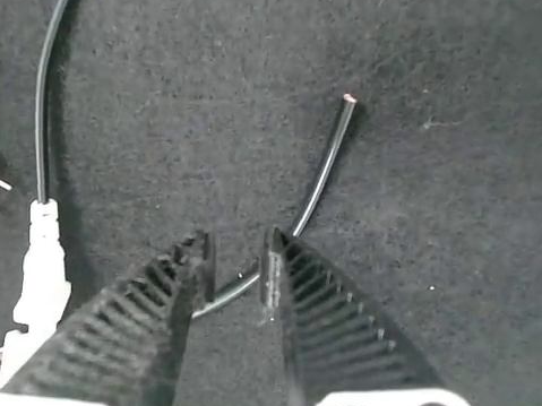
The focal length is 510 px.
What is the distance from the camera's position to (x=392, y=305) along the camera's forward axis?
0.183 metres

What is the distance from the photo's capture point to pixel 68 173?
0.168 metres

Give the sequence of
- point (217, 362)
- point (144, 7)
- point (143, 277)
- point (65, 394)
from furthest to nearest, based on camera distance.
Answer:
1. point (217, 362)
2. point (144, 7)
3. point (143, 277)
4. point (65, 394)

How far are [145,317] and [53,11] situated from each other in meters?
0.101

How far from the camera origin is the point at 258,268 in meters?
0.180

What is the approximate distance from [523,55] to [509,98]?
1.2 centimetres

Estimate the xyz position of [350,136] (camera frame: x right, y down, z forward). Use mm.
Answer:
(24, -21, 159)

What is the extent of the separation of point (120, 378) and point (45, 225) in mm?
98

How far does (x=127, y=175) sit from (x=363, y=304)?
0.097 m

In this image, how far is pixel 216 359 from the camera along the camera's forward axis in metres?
0.195

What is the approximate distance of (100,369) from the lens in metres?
0.086

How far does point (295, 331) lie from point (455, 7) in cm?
10.2

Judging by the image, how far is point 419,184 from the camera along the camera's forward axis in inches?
6.48

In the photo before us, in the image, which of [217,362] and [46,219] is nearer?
[46,219]

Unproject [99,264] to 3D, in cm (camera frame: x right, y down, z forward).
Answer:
(-6.1, 2.2, 18.2)

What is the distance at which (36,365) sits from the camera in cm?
8.5

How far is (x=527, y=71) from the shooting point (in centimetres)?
14.9

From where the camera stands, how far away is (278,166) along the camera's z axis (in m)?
0.164

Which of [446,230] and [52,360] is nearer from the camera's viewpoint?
[52,360]

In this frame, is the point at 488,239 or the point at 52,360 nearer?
the point at 52,360

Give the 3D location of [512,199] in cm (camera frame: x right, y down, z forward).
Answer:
(7.5, -0.1, 16.5)

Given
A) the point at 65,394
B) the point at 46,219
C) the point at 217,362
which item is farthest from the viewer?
the point at 217,362

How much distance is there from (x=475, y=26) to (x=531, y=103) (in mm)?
29
